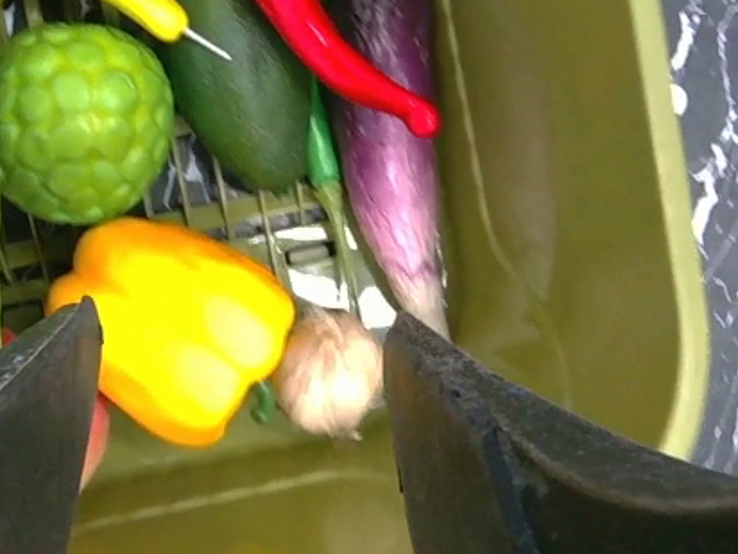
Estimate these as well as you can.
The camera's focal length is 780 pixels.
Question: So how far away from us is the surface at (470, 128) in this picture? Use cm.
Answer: Its depth is about 30.1 cm.

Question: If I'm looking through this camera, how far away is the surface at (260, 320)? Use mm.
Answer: The camera is 265 mm from the surface at (260, 320).

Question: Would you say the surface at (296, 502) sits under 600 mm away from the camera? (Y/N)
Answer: Y.

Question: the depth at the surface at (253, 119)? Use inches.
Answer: Around 10.7 in.

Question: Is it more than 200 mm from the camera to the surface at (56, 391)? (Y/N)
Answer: N.

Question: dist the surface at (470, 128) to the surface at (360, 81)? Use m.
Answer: approx 0.062 m

